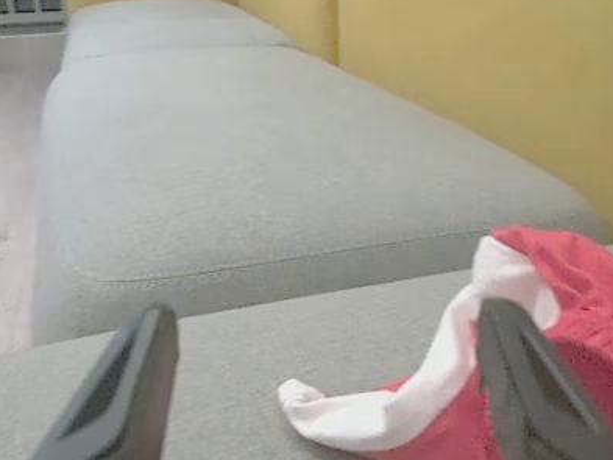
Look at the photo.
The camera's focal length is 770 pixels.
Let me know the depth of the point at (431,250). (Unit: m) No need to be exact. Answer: 0.71 m
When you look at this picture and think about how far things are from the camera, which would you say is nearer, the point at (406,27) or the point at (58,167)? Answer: the point at (58,167)
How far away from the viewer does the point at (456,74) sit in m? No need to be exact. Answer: 1.13 m
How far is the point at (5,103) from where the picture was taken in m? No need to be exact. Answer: 2.73 m
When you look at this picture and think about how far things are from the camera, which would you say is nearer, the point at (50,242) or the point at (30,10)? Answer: the point at (50,242)
